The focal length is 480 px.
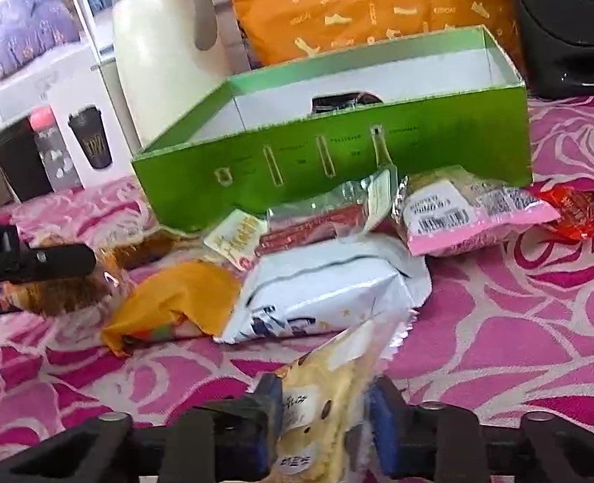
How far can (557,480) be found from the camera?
6.0 cm

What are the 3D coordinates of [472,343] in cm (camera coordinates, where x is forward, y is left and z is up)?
(19.0, -7.2, -4.2)

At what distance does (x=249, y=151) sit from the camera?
0.32 m

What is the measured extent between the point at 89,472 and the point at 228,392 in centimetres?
14.5

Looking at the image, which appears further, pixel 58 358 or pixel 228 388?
pixel 58 358

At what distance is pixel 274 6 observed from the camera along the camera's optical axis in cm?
47.7

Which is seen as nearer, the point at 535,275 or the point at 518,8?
the point at 535,275

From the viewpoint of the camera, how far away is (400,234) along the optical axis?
0.24 metres

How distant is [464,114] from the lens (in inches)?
10.73

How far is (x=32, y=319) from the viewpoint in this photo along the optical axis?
1.064 feet

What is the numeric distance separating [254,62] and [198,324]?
0.37 m

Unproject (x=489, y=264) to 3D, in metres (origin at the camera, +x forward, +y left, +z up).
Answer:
(0.234, -0.097, -0.011)

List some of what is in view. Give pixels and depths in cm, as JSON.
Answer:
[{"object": "brittle cracker pack", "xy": [325, 422], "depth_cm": 11.6}]

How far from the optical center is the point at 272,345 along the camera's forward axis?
231 mm

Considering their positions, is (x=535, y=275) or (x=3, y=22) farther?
(x=3, y=22)

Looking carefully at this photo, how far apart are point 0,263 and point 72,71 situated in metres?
0.55

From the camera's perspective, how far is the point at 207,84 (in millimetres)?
506

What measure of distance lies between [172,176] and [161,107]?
0.19m
